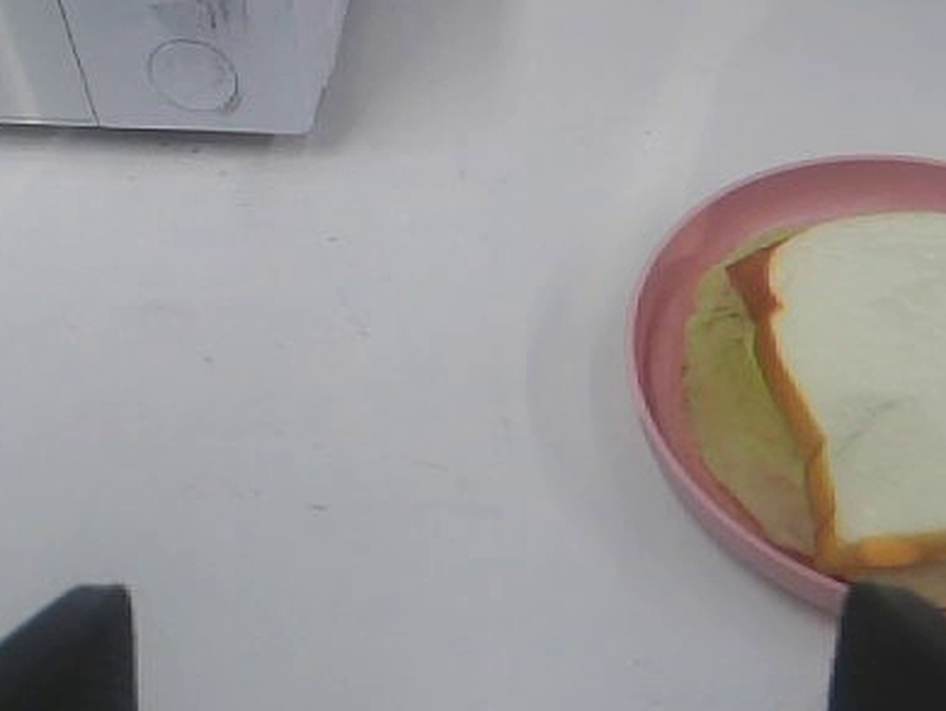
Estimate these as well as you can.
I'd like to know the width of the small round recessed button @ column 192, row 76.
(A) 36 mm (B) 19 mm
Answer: (A) 36 mm
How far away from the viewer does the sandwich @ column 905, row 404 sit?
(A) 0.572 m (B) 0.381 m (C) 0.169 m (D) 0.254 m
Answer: (B) 0.381 m
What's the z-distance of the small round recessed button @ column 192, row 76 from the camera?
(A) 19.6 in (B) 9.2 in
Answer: (A) 19.6 in
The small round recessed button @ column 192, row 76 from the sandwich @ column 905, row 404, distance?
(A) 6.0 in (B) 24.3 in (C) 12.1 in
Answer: (C) 12.1 in
